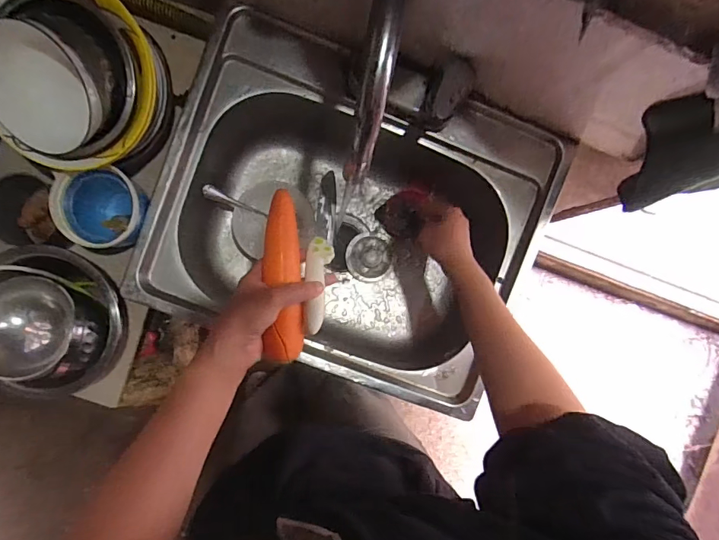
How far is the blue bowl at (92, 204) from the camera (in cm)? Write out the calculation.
Edges: (48, 207), (147, 207)
Physical span ≈ 13.2 cm
Span in pixels = 147 − 48 = 99 px
Focal length ≈ 450 px
Distance = focal length × physical span ÷ span in pixels = 450 × 13.2 ÷ 99 = 60.0 cm
